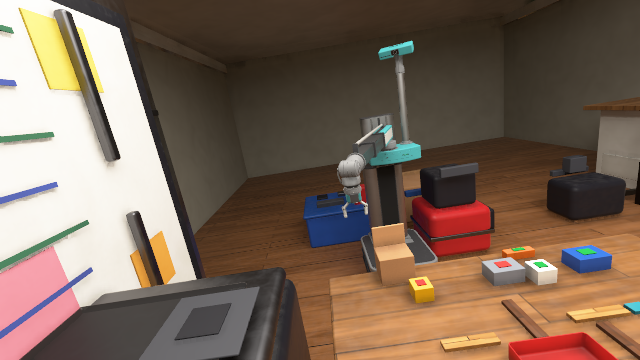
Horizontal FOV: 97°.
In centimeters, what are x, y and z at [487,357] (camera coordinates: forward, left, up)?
(67.7, -40.2, -42.6)

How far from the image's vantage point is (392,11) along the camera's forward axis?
178.67 inches

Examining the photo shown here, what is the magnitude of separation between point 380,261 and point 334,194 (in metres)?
2.45

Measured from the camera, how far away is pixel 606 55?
4249mm

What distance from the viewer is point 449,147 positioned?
22.126ft

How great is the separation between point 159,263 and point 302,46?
5718mm

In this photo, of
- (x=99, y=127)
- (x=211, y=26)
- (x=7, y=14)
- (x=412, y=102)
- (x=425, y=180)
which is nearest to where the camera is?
(x=7, y=14)

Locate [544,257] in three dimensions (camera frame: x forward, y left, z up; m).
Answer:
(1.003, -0.798, -0.275)

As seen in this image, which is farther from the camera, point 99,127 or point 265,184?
point 265,184

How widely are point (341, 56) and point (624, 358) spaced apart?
6.63 metres

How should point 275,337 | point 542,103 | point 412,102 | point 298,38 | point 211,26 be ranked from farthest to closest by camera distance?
point 412,102 > point 542,103 > point 298,38 > point 211,26 > point 275,337

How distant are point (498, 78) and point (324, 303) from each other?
6927mm

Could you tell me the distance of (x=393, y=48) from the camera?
1.84 m

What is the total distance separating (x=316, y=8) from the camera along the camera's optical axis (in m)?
3.82

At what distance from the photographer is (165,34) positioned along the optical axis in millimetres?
3844

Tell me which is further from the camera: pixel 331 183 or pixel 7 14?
pixel 331 183

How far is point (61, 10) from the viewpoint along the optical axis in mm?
893

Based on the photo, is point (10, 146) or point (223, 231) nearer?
point (10, 146)

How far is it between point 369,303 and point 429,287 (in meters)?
0.20

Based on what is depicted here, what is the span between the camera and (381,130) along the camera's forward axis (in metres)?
1.75

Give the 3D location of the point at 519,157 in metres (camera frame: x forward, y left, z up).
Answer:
(4.996, -3.530, 0.398)

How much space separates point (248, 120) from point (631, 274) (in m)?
6.69

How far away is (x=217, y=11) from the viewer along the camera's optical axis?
3.36m
